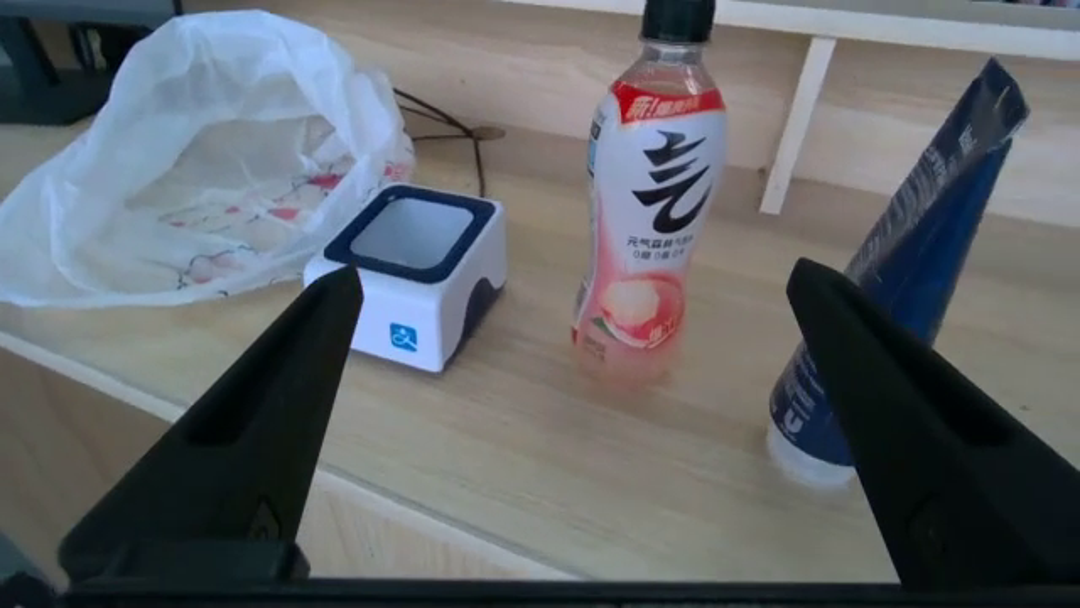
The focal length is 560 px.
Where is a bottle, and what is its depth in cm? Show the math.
Pixel: (650, 220)
Endpoints: (588, 171), (718, 183)
Size in pixels = √((718 - 588)² + (183 - 171)²) = 131 px
Physical size ≈ 6.0 cm
Distance = focal length · physical size / size in pixels = 560 · 6.0 / 131 = 25.6 cm
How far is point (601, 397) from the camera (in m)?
0.329
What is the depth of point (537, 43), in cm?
61.5
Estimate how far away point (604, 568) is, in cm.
24.9
